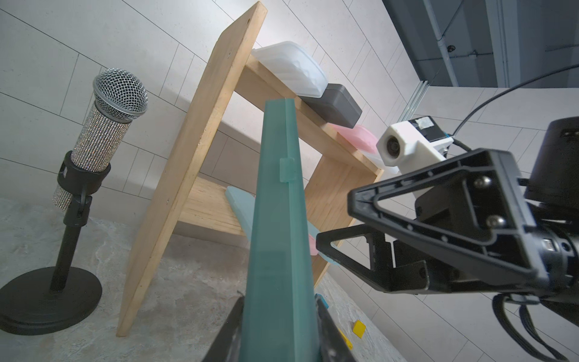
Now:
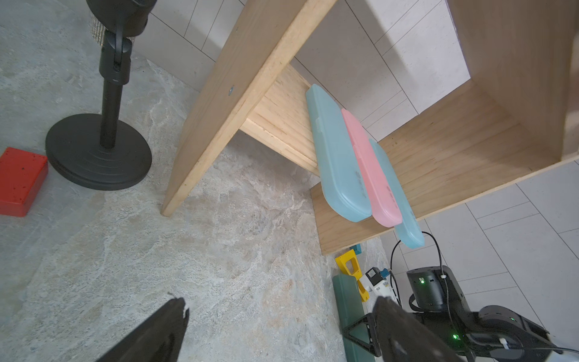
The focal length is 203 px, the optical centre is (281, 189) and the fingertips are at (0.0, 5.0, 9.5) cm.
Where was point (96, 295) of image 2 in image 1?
out of view
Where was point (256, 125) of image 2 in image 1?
[189, 214]
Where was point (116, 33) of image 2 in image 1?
[81, 194]
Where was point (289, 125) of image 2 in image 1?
[214, 210]
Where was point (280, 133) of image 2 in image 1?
[208, 215]
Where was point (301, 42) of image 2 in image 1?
[202, 159]
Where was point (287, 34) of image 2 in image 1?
[193, 159]
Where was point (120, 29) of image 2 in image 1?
[84, 191]
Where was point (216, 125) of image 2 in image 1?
[161, 225]
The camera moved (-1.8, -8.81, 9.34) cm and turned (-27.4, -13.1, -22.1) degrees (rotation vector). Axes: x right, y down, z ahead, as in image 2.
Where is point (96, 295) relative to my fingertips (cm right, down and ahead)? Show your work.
Same point in image 1: out of view, so can't triangulate
Depth by eye ~ 21.6 cm
Right of the camera ~ -19.8 cm
Down from the camera ~ 10.5 cm
From the fingertips = (right, down, depth) - fingertips = (-19.8, 10.5, 21.6) - (0.0, 5.0, 9.5) = (-19.8, 5.5, 12.1) cm
Between the fingers? no
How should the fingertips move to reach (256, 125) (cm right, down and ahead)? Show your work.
Same point in image 1: (189, 214)
Lens distortion: small, but non-square pixels can throw off triangulation
Depth by eye ~ 19.3 cm
Right of the camera ~ -2.4 cm
Down from the camera ~ -5.7 cm
From the fingertips = (right, down, depth) - fingertips = (-2.4, -5.7, 19.3) - (0.0, 5.0, 9.5) = (-2.4, -10.7, 9.8) cm
Between the fingers? no
